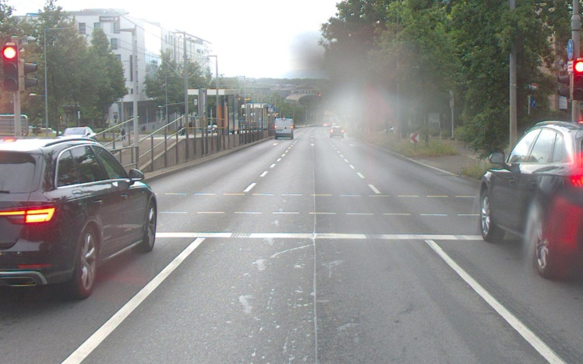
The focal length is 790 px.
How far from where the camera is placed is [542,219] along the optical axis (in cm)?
867

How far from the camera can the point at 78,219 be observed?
6.54 metres

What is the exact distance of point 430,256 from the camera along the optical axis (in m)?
9.76

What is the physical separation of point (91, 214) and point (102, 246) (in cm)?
65

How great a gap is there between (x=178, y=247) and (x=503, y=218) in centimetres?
432

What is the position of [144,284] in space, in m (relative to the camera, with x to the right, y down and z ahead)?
(-1.46, 0.97, 7.99)

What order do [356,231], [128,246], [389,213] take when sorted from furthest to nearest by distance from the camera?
[389,213] > [356,231] > [128,246]

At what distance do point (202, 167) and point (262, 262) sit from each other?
22577 mm

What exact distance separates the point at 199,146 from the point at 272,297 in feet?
97.9

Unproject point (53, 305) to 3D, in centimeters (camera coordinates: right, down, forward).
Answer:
(-202, 100, 686)

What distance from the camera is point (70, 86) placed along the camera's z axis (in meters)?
80.1

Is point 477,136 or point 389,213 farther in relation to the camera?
point 477,136

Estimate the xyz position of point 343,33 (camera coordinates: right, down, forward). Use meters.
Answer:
(3.45, -9.41, 51.96)

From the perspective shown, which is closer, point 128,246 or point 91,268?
point 91,268

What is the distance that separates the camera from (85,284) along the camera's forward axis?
7140mm

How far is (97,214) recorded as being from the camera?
731 cm

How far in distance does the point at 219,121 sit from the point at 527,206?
128 feet

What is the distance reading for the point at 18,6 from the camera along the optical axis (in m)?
61.4

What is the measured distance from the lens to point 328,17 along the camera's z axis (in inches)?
2075

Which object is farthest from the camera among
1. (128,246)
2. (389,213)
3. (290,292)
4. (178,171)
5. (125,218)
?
(178,171)

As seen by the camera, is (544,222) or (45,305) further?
(544,222)

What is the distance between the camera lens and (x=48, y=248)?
258 inches

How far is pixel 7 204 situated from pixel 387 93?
51.1m
